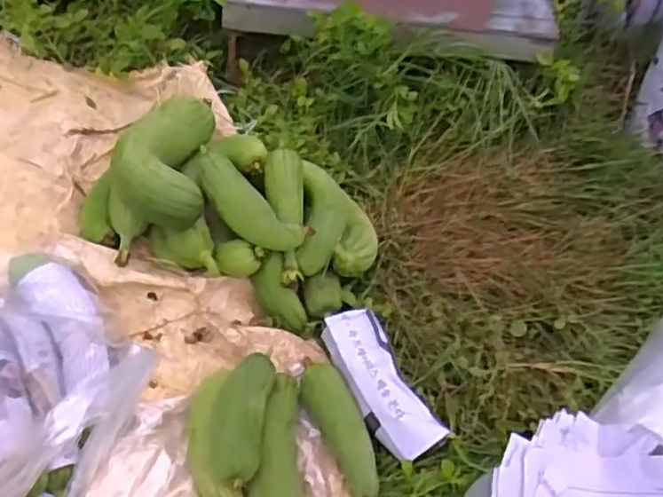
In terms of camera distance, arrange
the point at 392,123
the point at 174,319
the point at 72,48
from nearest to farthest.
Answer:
1. the point at 174,319
2. the point at 392,123
3. the point at 72,48

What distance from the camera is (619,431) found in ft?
2.291

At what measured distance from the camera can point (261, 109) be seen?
0.960m

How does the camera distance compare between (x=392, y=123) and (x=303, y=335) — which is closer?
(x=303, y=335)

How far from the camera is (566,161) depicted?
99.8cm

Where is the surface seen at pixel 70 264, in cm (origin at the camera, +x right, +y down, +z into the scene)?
(-30.5, 1.9, 77.3)

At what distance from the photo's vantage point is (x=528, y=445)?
664 mm

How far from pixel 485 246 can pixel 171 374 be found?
46.5cm

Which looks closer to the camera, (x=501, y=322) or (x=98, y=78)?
(x=501, y=322)

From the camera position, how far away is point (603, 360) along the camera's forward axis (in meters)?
0.791

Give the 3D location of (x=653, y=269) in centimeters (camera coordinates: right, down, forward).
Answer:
(41.2, 2.7, 84.6)

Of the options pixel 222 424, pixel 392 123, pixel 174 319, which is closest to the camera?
pixel 222 424

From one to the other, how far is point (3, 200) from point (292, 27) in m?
0.448

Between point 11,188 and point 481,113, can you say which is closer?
point 11,188

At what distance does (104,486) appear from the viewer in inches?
25.51

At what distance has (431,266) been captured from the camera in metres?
0.898

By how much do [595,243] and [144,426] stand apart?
24.51 inches

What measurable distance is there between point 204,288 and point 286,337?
11.4cm

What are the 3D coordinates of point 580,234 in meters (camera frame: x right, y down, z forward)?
(0.345, -0.019, 0.916)

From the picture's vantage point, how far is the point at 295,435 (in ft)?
2.410

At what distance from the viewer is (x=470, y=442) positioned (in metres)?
0.736

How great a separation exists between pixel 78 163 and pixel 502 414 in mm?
641

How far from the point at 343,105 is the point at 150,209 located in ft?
1.204
